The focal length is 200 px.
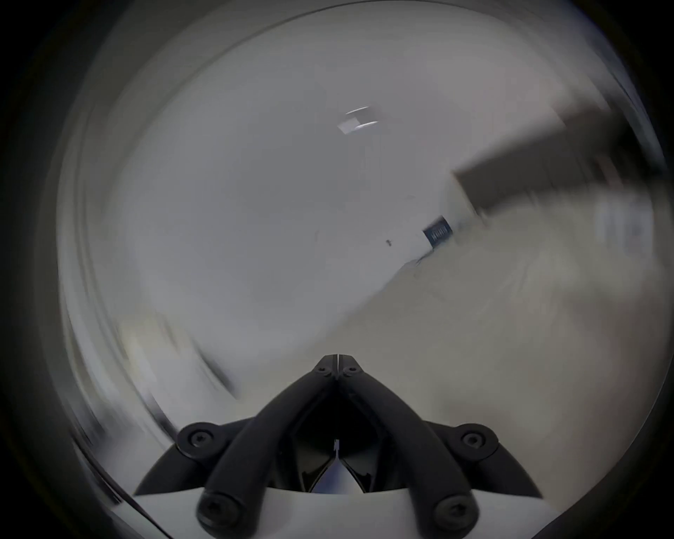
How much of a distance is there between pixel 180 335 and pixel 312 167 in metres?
1.71

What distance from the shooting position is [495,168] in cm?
63.6

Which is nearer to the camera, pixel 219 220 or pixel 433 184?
pixel 433 184

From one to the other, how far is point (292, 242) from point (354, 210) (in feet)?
1.36

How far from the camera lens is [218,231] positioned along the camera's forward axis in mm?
1194

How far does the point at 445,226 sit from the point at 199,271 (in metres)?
1.72

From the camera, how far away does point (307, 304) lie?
3.995 feet

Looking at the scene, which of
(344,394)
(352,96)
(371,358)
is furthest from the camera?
(352,96)

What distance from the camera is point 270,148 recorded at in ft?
3.63

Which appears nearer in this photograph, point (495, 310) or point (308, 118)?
point (495, 310)

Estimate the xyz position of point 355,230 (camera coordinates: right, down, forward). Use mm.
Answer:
(105, -234, 1157)

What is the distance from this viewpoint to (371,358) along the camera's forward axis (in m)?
0.58

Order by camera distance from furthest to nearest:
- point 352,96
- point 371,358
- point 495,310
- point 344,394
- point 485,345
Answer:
1. point 352,96
2. point 371,358
3. point 495,310
4. point 485,345
5. point 344,394

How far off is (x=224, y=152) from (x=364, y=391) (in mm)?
1596

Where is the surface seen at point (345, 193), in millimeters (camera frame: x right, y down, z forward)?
(48, -457, 1134)

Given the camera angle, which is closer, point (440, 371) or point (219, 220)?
point (440, 371)

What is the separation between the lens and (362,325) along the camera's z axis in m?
0.88

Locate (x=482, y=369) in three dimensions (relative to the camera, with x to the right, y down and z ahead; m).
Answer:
(0.258, 0.177, 0.265)

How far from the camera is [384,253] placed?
116.3 cm

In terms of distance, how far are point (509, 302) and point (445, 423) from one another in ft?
0.92

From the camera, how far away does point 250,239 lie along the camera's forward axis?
3.907ft

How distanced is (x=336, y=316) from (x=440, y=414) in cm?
97.7

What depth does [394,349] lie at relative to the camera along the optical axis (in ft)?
1.76
